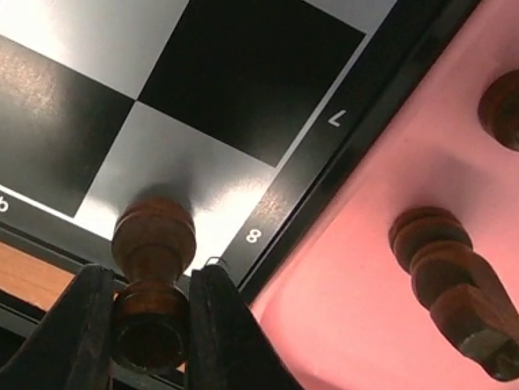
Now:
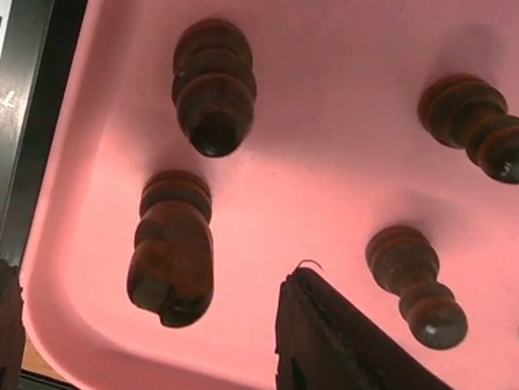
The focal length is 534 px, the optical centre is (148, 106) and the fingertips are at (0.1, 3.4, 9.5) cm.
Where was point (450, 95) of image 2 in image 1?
out of view
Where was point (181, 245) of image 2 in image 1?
[492, 295]
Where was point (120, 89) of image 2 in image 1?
[414, 121]
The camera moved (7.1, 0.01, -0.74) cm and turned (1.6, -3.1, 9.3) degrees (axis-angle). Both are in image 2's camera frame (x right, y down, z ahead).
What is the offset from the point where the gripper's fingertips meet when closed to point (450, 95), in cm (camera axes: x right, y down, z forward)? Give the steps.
In image 1: out of view, so can't triangulate
Depth ≈ 10.9 cm
Right of the camera = (x - centre x) × depth / focal length = (450 - 148) × 10.9 / 534 = 6.2 cm
Down from the camera = (y - centre y) × depth / focal length = (95 - 106) × 10.9 / 534 = -0.2 cm
From the fingertips = (right, down, depth) - fingertips = (6.2, -0.2, 10.9) - (0.1, 3.4, 9.5) = (6.1, -3.6, 1.4) cm
Would closing now pinch that exact spot? no
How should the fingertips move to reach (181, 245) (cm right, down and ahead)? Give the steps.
In image 1: (492, 295)
Lens distortion: small
Without the rotation = (492, 295) rotated by (-1.6, 3.1, -9.3) degrees = (567, 256)
Parallax in x = 567 - 181 = 386 px
Pixels from centre = 567 - 148 = 419 px
Depth = (focal length × move right - pixels from centre × move ahead) / parallax = (534 × 7.1 - 419 × (-0.74)) / 386 = (3791.4 - (-310.06)) / 386 = 4101.46 / 386 = 10.6 cm
Right of the camera = (x - centre x) × depth / focal length = (181 - 148) × 10.6 / 534 = 0.7 cm
Down from the camera = (y - centre y) × depth / focal length = (245 - 106) × 10.6 / 534 = 2.8 cm
From the fingertips = (right, down, depth) - fingertips = (0.7, 2.8, 10.6) - (0.1, 3.4, 9.5) = (0.6, -0.6, 1.1) cm
Would closing now pinch that exact spot? maybe
